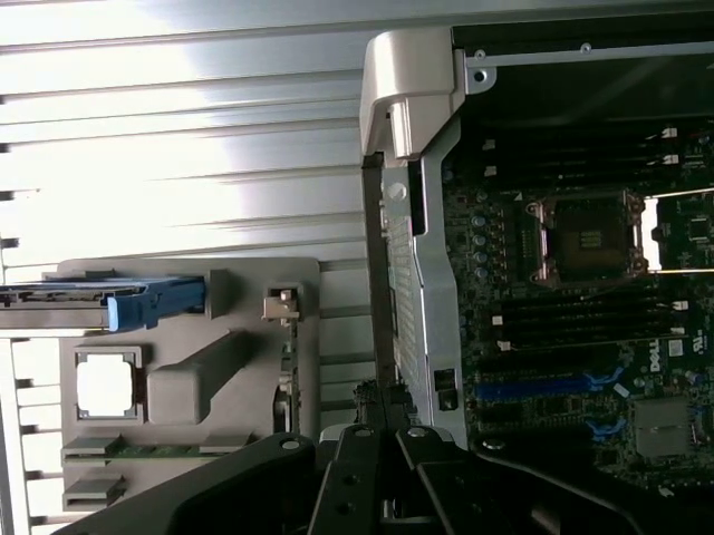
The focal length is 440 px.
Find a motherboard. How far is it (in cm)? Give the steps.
Pixel: (581, 236)
Edges: (577, 126), (577, 447)
Size in pixels = 447 - 126 = 321 px
True size: about 26.1 cm
Depth = focal length * true size / size in pixels = 440 * 26.1 / 321 = 35.8 cm
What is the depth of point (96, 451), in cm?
34.0
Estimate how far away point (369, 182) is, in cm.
35.1
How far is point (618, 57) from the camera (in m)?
0.204
